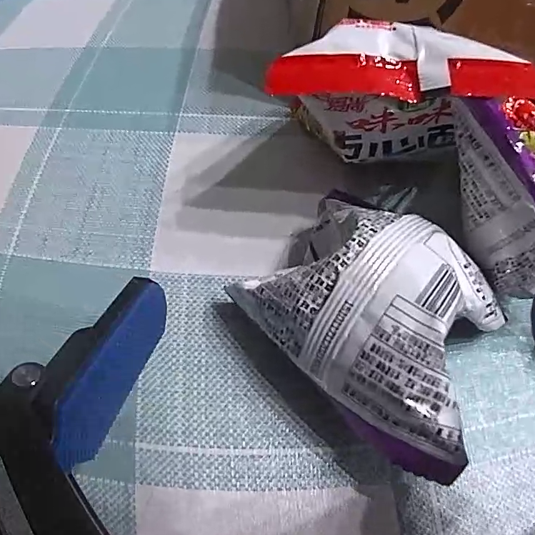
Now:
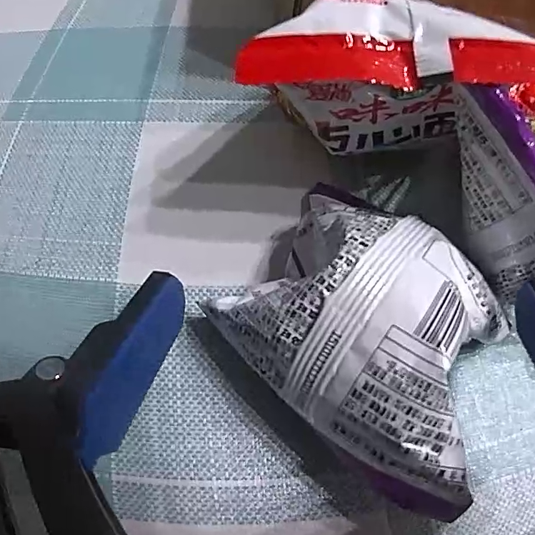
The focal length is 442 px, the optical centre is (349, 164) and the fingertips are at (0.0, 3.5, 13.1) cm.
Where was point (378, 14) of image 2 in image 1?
[387, 38]
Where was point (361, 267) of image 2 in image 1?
[370, 248]
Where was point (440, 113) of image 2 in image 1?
[441, 126]
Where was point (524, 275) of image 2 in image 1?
[516, 267]
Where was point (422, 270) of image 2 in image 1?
[423, 253]
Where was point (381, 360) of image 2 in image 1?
[386, 324]
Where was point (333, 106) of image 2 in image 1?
[348, 116]
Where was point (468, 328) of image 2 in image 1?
[463, 304]
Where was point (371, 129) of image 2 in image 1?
[380, 138]
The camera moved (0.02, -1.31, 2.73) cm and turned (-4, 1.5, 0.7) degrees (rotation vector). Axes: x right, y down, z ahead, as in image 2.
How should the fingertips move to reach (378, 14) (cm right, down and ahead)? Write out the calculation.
Same point in image 1: (387, 38)
Lens distortion: too large to triangulate
Depth ≈ 16.9 cm
Right of the camera ≈ 1.2 cm
Down from the camera ≈ -6.0 cm
From the fingertips = (right, down, depth) - fingertips = (1.2, -6.0, 16.9) - (0.0, 3.5, 13.1) = (1.2, -9.5, 3.8) cm
Is that point where the fingertips would close? no
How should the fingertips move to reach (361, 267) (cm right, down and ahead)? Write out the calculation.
Same point in image 1: (370, 248)
Lens distortion: small
Without the rotation = (370, 248) rotated by (4, -1.5, -0.7) degrees = (359, 216)
Shift in y = 216 - 267 = -51 px
Pixels from centre = 216 - 164 = 52 px
Depth = (focal length * move down - pixels from centre * move ahead) / shift = (442 * (-1.31) - 52 * 2.73) / (-51) = (-579.02 - 141.96) / (-51) = -720.98 / (-51) = 14.1 cm
Right of the camera = (x - centre x) * depth / focal length = (361 - 349) * 14.1 / 442 = 0.4 cm
Down from the camera = (y - centre y) * depth / focal length = (267 - 164) * 14.1 / 442 = 3.3 cm
From the fingertips = (right, down, depth) - fingertips = (0.4, 3.3, 14.1) - (0.0, 3.5, 13.1) = (0.4, -0.2, 1.0) cm
Is that point where the fingertips would close? maybe
